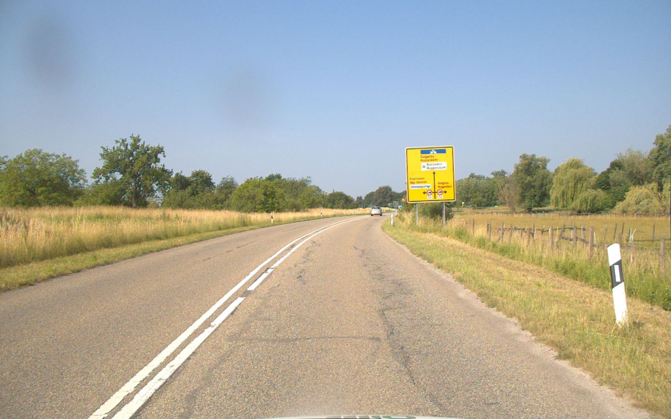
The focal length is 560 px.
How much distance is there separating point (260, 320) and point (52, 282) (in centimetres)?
603

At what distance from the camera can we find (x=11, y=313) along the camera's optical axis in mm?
7941

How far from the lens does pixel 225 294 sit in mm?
9788

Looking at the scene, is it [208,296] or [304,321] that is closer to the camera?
[304,321]

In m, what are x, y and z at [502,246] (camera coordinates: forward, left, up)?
(22.80, -6.54, -1.57)

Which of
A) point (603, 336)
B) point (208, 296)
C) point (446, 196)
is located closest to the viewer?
point (603, 336)

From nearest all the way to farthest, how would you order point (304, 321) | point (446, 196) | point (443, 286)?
point (304, 321), point (443, 286), point (446, 196)

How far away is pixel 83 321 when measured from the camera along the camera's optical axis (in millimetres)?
7488

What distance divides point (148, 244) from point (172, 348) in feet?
54.8

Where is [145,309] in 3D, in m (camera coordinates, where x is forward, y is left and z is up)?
(8.25, 2.86, -1.45)

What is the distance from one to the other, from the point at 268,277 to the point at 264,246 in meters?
9.52

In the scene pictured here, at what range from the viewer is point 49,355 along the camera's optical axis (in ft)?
18.9

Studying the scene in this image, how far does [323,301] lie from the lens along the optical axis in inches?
356

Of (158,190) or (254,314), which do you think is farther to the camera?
(158,190)

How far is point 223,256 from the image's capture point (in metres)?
17.1

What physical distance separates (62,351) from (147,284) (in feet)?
17.0

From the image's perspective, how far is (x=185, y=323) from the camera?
7.37 meters

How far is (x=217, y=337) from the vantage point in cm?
658

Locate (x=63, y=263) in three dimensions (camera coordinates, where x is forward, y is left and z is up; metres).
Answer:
(14.47, 7.13, -1.39)

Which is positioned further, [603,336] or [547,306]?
[547,306]

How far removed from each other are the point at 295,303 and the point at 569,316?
13.3 ft

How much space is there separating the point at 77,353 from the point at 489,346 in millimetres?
4394

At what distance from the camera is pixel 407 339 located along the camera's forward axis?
656 centimetres
